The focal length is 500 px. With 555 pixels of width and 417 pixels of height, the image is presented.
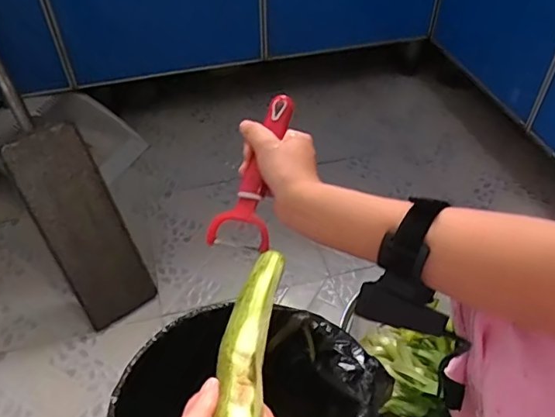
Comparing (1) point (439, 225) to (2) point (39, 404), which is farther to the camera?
(2) point (39, 404)

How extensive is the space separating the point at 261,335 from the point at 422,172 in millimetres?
826

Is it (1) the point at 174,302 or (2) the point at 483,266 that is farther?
(1) the point at 174,302

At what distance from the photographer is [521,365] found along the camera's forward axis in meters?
0.354

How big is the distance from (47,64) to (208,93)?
355 mm

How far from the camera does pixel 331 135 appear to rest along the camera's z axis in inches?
44.37

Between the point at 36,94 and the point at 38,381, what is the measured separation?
0.575 meters

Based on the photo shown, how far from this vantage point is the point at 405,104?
1247 millimetres

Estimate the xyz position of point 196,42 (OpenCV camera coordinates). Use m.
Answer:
(-0.257, -0.528, 1.594)

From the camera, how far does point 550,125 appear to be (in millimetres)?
953

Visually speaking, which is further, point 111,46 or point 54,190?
point 111,46

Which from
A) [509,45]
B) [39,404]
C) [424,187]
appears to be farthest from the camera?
[509,45]

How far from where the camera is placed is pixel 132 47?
1.647m

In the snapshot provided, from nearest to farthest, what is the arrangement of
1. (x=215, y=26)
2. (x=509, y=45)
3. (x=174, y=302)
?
(x=174, y=302)
(x=509, y=45)
(x=215, y=26)

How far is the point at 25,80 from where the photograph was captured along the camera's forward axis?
1011 mm

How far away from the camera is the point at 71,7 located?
157.9 cm

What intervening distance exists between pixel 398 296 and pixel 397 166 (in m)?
0.725

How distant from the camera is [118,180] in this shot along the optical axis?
3.551 feet

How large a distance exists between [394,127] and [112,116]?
25.60 inches

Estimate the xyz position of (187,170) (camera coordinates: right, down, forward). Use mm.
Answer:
(-195, -83, 1083)

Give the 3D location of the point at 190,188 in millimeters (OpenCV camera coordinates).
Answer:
(-185, -42, 1066)

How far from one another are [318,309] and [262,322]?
54.3cm

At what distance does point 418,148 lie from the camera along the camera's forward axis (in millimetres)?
1141
